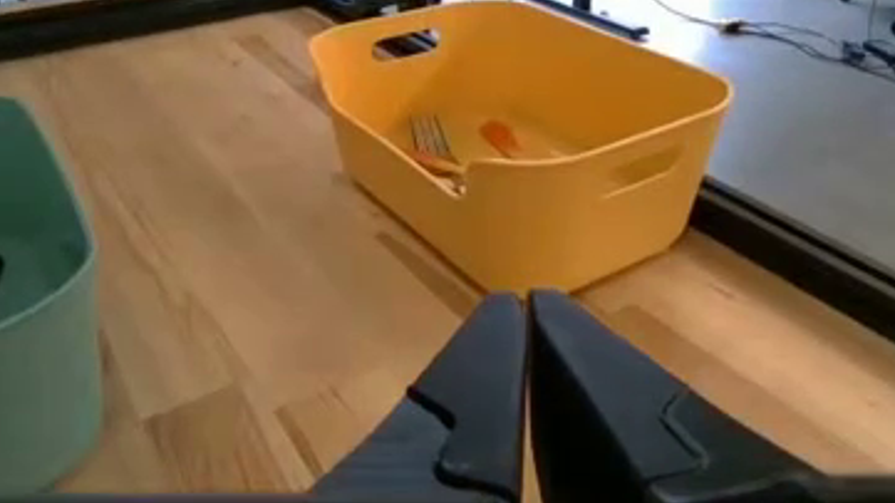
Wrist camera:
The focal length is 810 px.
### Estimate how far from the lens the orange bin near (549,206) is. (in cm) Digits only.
32.6

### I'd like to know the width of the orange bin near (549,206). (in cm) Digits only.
21.4

